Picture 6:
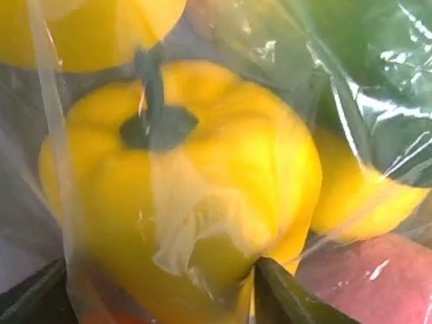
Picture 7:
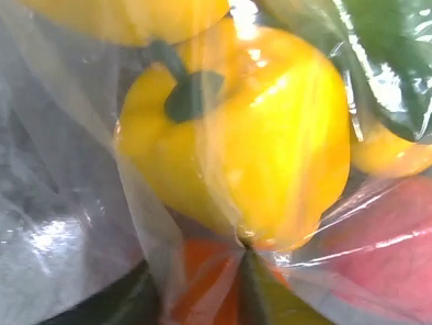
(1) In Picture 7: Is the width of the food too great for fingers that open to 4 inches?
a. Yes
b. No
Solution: b. No
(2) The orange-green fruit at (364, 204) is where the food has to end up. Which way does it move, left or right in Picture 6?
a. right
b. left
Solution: a. right
